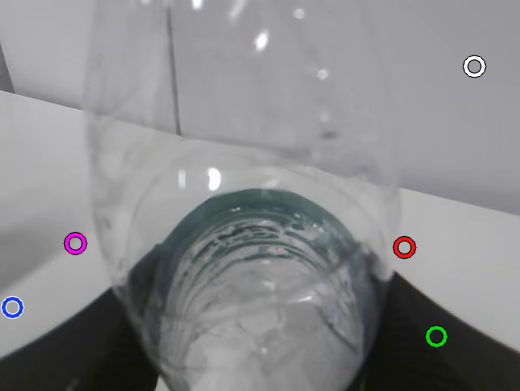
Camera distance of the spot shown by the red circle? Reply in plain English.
Somewhere near 31.2 cm.
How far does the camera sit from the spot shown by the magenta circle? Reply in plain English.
Roughly 32.8 cm.
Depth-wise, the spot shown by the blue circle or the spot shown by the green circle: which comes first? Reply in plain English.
I'd say the spot shown by the green circle.
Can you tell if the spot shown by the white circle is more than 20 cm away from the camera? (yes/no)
Yes
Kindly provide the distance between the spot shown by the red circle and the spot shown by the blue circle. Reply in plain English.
Roughly 28.4 cm.
